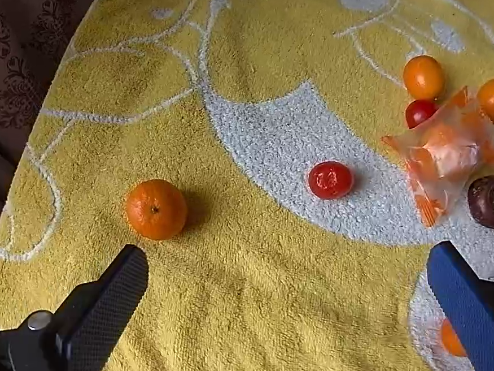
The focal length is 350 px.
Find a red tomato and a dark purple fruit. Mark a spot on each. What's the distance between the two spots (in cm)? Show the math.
Red tomato: pixel (331, 180), depth ≈ 22.7 cm
Dark purple fruit: pixel (490, 201), depth ≈ 22.5 cm
Offset in the image plane ≈ 12.5 cm
Depth offset = 22.7 − 22.5 = 0.2 cm
Total distance = √(offset in the image plane² + depth offset²) = √(12.5² + 0.2²) = 12.5 cm
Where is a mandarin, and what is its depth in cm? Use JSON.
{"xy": [156, 208], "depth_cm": 20.1}
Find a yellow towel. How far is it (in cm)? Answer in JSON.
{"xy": [267, 317], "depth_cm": 19.8}
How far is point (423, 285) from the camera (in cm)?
21.5
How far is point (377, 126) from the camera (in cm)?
27.5
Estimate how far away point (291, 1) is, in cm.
33.6
